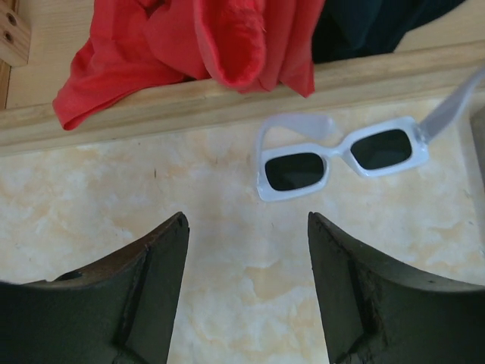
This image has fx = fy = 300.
Depth-wise, along the approach, the red cloth at pixel (248, 45) lies in front of the fingers by 0.02 m.
